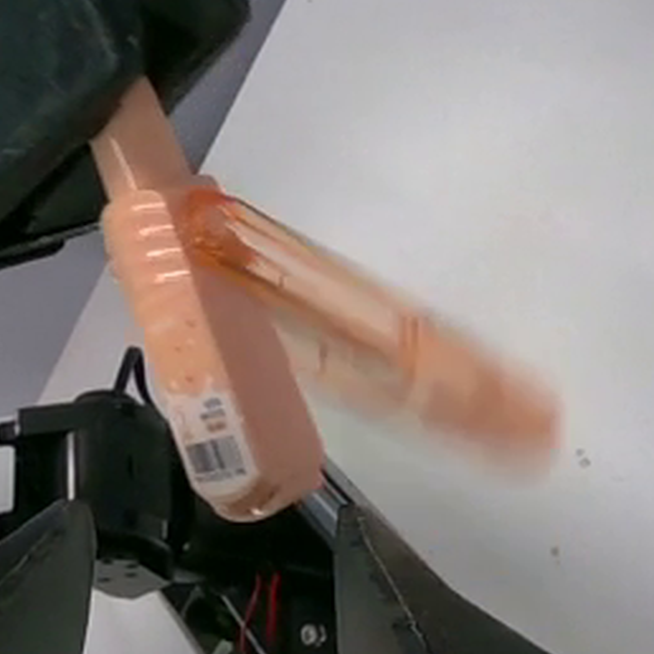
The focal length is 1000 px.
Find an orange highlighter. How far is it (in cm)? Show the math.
Pixel: (244, 307)
Endpoints: (187, 473), (347, 264)
Size in pixels = √((347 − 187)² + (473 − 264)²) = 263 px
Real size ≈ 3.9 cm
Distance = focal length × real size ÷ size in pixels = 1000 × 3.9 ÷ 263 = 14.8 cm
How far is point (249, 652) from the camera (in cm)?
52.5
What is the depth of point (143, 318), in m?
0.140
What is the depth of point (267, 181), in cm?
63.5
